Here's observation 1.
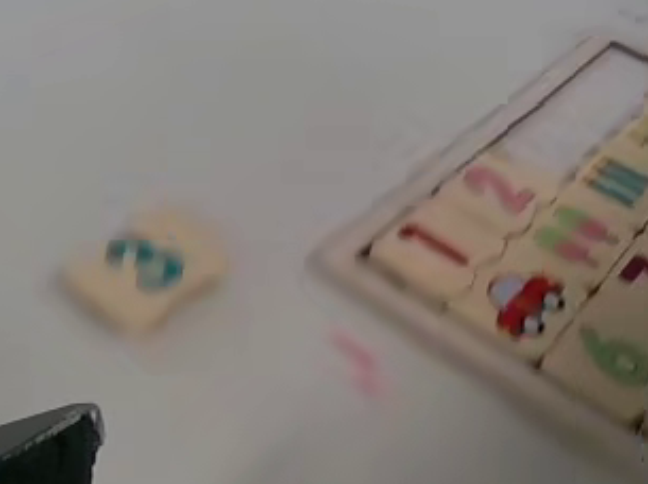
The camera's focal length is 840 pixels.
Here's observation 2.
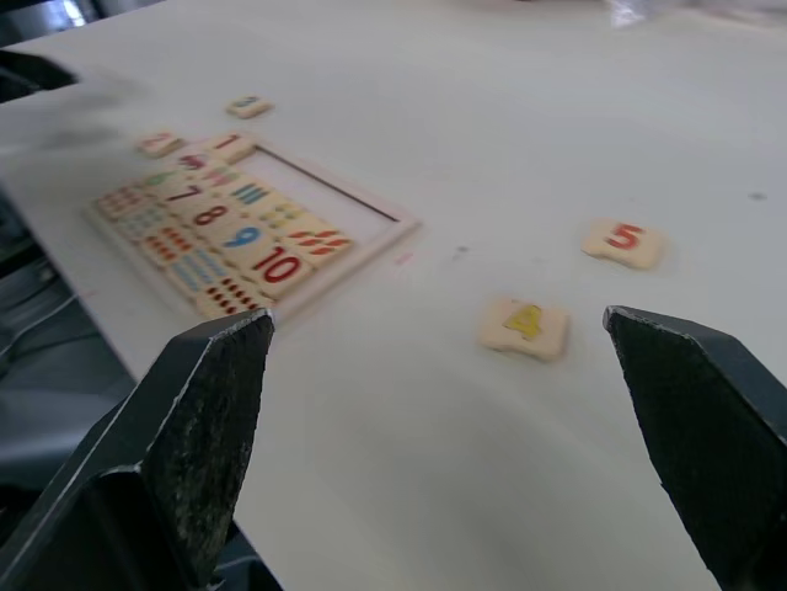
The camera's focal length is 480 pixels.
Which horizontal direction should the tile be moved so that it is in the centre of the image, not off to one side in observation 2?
left
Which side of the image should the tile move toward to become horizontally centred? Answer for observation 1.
left
